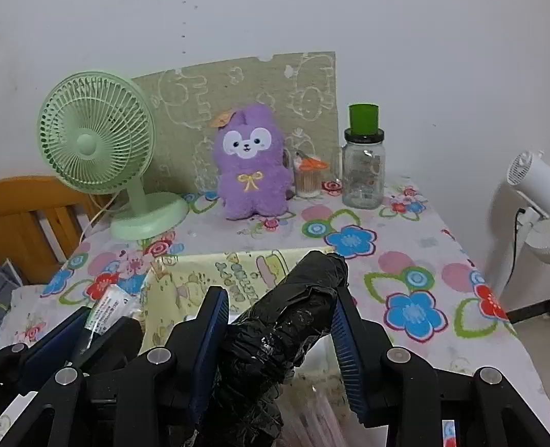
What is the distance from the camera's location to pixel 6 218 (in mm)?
719

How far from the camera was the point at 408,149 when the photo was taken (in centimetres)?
65.4

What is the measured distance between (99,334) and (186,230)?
0.462 m

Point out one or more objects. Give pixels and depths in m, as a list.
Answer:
- basket [188,280]: 0.341 m

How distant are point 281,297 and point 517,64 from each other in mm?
826

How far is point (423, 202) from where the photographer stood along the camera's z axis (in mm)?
564

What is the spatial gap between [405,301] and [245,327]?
0.327 meters

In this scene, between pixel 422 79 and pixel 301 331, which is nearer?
pixel 301 331

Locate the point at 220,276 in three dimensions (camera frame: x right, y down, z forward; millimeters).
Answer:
(-59, 58, 335)

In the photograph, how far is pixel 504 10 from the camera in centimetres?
45.8

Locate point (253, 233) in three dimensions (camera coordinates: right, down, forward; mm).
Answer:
(-38, 18, 540)

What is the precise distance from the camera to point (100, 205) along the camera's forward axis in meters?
0.685

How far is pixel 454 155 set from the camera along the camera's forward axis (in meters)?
0.655

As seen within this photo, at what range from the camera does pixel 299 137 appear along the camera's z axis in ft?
2.131

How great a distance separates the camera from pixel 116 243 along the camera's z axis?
55.7 centimetres

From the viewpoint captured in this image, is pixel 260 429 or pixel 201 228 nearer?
pixel 260 429

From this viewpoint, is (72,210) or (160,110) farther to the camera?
(72,210)

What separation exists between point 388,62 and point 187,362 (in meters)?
0.657
